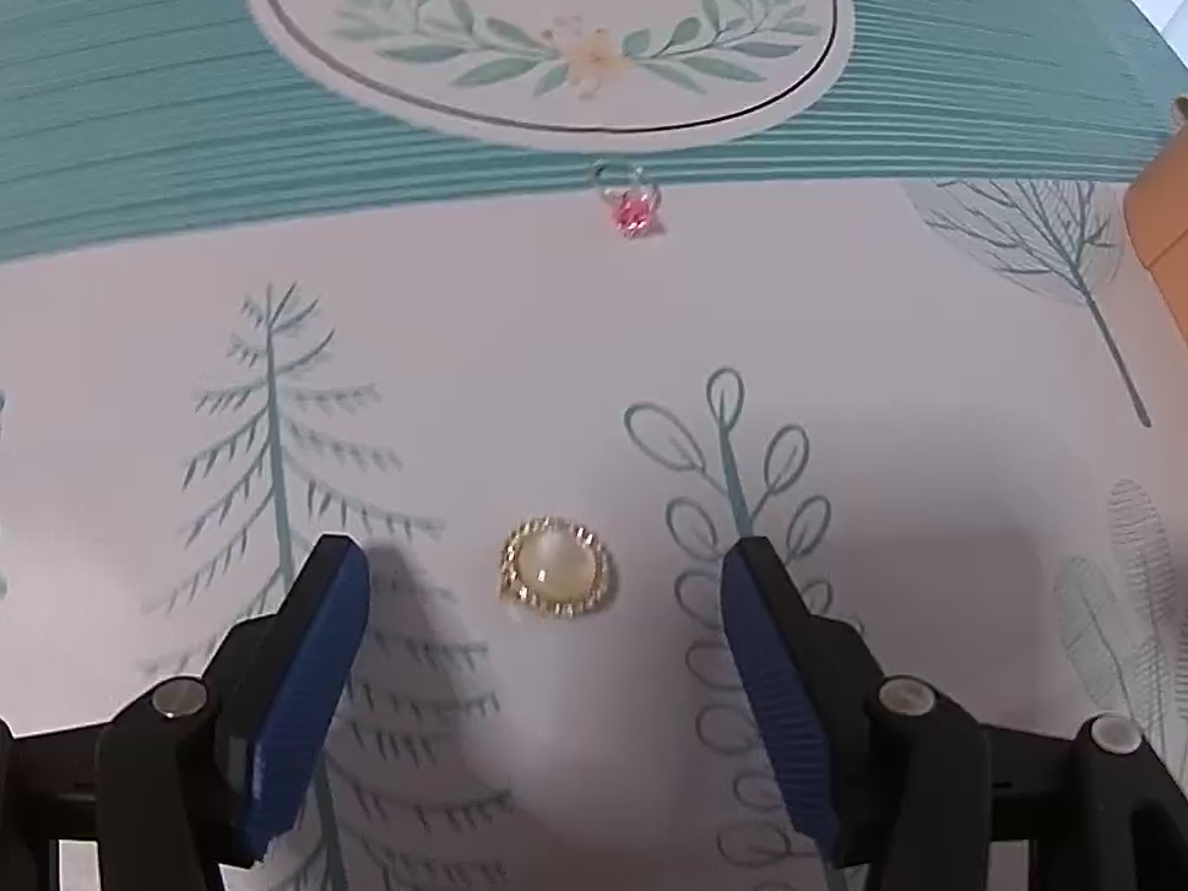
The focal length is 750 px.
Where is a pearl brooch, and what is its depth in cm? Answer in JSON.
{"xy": [557, 569], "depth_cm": 13.0}
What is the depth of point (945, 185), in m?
0.190
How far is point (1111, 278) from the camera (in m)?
0.184
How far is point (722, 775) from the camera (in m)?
0.115
